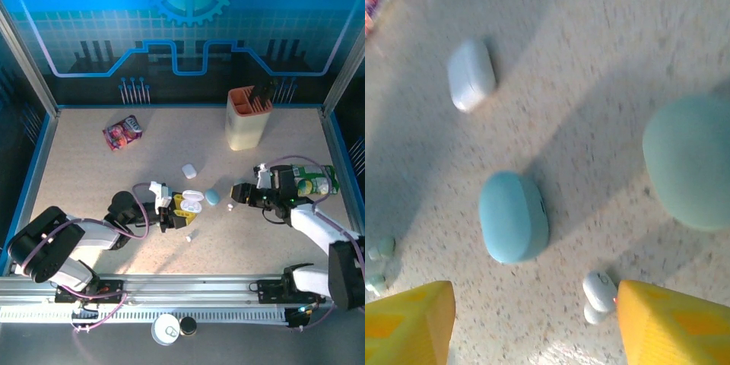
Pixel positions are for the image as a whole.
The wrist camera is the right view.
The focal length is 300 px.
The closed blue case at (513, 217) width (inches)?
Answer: around 1.7 in
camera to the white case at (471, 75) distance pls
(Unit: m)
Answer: around 0.236 m
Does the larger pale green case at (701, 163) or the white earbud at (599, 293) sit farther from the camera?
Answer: the white earbud
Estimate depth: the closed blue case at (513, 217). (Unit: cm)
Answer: around 17.8 cm
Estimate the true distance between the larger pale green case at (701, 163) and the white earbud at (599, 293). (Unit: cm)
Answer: around 7.9 cm
